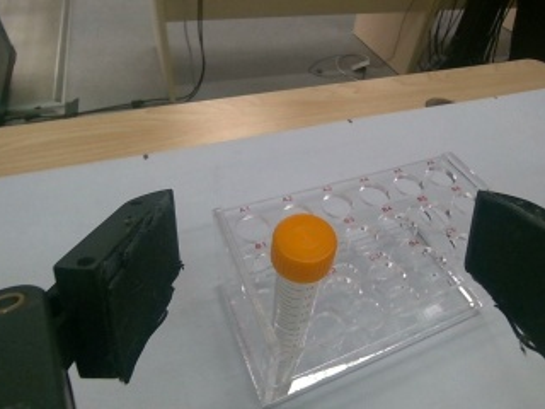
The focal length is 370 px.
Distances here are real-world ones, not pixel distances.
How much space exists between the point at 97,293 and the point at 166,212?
1.10 inches

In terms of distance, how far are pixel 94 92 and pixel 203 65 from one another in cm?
51.4

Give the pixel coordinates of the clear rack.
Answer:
(367, 256)

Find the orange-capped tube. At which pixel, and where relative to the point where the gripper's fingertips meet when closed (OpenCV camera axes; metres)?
[298, 288], offset (-0.005, 0.026, 0.010)

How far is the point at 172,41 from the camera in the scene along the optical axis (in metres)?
1.956

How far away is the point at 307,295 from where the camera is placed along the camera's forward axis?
0.410ft

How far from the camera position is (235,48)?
2.012 m

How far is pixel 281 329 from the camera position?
14.9 centimetres

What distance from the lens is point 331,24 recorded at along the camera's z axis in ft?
7.663

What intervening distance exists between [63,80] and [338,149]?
1.744 m

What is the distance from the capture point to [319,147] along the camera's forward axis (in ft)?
1.128

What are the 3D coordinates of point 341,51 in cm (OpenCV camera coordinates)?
(39.1, -86.3, 207.7)

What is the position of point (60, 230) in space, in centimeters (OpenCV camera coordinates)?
(-14.8, 1.8, 26.2)

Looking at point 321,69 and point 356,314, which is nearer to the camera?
point 356,314

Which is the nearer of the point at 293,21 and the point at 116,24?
the point at 116,24

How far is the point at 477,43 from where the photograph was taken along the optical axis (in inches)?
52.06

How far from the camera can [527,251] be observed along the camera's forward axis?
7.3 cm

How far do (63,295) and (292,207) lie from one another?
0.454 feet

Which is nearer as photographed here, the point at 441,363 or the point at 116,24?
the point at 441,363
